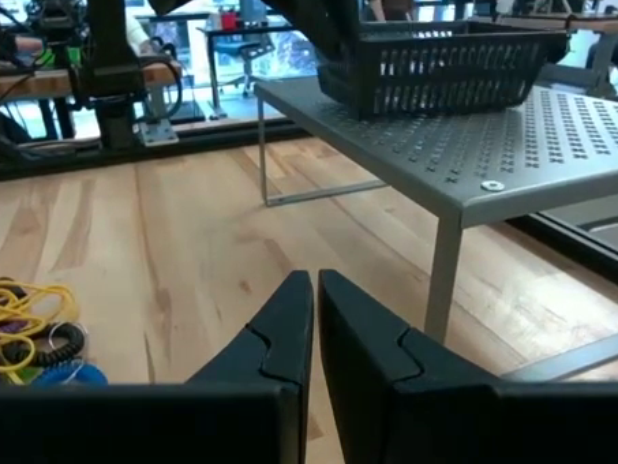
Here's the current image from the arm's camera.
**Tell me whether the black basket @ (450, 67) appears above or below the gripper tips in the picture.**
Above

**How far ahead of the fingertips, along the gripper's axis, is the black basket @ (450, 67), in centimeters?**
About 21.2 centimeters

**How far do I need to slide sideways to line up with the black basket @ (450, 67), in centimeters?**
10.1 centimeters right

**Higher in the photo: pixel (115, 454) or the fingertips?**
The fingertips

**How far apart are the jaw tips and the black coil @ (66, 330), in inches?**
About 10.7 inches

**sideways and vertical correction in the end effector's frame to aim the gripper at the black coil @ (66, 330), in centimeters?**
16.5 centimeters left, 13.0 centimeters down

